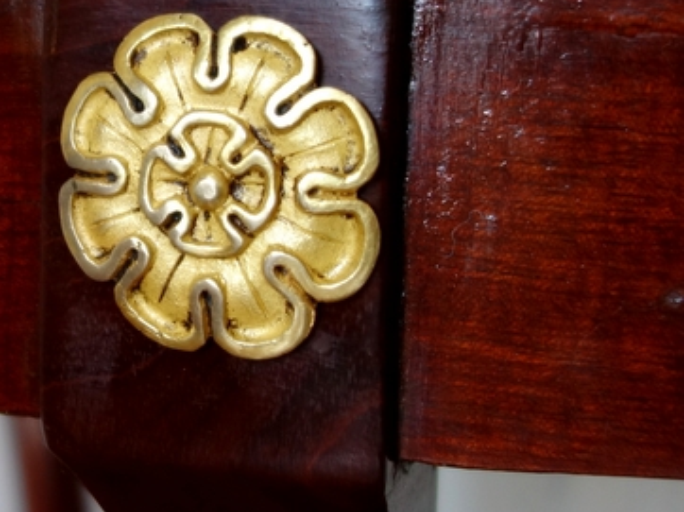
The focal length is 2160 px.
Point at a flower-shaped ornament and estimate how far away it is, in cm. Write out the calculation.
Location: (220, 184)
Endpoints: (152, 21), (288, 350)
Span in pixels = sqrt((288 - 152)^2 + (350 - 21)^2) = 356 px
Actual span: about 4.5 cm
Depth = focal length * actual span / span in pixels = 2160 * 4.5 / 356 = 27.3 cm
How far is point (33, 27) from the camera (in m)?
0.287
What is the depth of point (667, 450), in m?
0.269
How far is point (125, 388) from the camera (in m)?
0.283
